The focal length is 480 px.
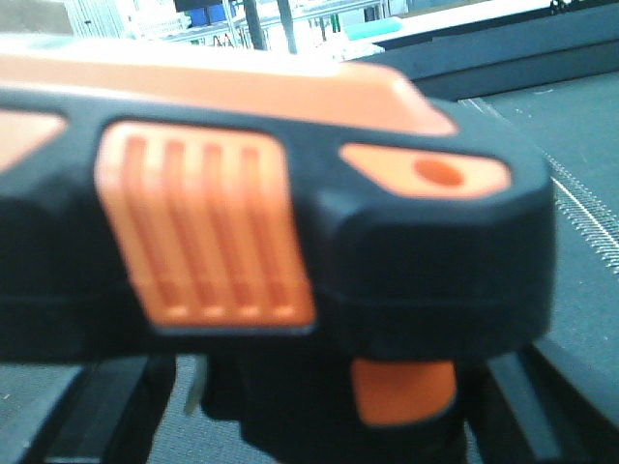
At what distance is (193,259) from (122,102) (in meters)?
0.020

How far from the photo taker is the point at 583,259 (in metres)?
0.302

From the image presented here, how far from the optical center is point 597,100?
55.6cm

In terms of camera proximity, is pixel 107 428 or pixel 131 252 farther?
pixel 107 428

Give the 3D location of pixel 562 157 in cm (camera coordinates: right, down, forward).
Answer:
(23.0, -5.6, 44.1)

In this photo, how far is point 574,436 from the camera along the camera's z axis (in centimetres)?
7.2

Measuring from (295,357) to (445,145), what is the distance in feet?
0.125

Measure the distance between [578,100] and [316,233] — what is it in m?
0.623

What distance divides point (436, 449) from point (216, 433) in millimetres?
181

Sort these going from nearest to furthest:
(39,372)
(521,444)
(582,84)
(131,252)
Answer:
(131,252) < (521,444) < (39,372) < (582,84)

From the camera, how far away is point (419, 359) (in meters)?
0.055

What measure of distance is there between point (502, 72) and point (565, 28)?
9.1 centimetres

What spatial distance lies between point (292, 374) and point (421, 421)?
0.023 m

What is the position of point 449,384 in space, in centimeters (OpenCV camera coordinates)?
(2.3, 2.8, 8.0)

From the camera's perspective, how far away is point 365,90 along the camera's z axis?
6.3 centimetres

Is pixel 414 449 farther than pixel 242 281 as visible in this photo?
Yes

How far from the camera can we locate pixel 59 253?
0.160ft

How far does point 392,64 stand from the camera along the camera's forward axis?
0.667 m

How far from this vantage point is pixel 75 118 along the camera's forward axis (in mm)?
53

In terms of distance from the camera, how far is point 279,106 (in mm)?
58

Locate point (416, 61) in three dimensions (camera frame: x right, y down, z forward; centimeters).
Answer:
(14.6, -21.5, 66.0)

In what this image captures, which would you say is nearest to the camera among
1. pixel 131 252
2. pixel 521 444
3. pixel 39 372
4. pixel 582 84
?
pixel 131 252
